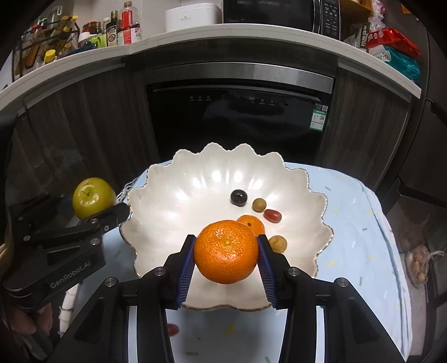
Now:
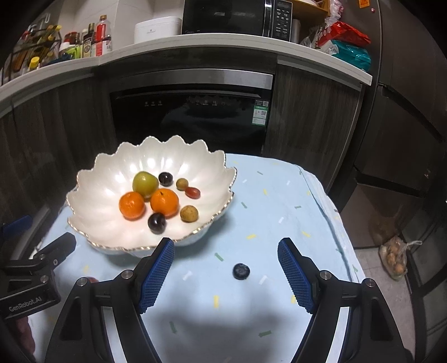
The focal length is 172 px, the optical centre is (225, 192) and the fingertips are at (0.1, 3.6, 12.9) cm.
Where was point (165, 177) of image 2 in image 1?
[240, 196]
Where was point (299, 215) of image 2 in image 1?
[366, 238]
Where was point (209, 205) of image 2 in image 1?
[296, 232]
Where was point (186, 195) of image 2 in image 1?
[265, 219]
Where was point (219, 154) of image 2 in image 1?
[299, 173]
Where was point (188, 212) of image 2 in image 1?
[279, 245]
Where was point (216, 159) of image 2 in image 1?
[295, 177]
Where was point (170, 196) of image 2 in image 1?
[257, 226]
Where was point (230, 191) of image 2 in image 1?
[324, 224]
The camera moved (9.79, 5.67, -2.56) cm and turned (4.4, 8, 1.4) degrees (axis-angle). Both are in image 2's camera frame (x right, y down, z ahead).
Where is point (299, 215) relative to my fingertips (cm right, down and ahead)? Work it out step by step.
In image 1: (366, 238)
Lens distortion: too large to triangulate
Estimated depth: about 28.2 cm
Right of the camera: about 13.0 cm
Down from the camera: about 4.1 cm
From the fingertips = (right, down, depth) - fingertips = (13.0, 4.1, 28.2) - (0.1, 3.6, 12.9) = (12.9, 0.5, 15.3) cm
Would closing now pinch that exact spot? no
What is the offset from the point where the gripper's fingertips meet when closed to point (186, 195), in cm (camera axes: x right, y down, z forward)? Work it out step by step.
In image 1: (265, 219)
Lens distortion: small
Without the rotation = (265, 219) rotated by (-4.4, -8, -1.4) degrees = (242, 231)
Parallax in x = 242 - 186 = 56 px
Pixels from centre = 242 - 225 = 17 px
Depth = (focal length * move right - pixels from centre * move ahead) / parallax = (172 * 9.79 - 17 * (-2.56)) / 56 = (1683.88 - (-43.52)) / 56 = 1727.4 / 56 = 30.8 cm
Right of the camera: about -7.2 cm
Down from the camera: about 0.5 cm
From the fingertips = (right, down, depth) - fingertips = (-7.2, 0.5, 30.8) - (0.1, 3.6, 12.9) = (-7.3, -3.1, 17.9) cm
Would closing now pinch that exact spot? no
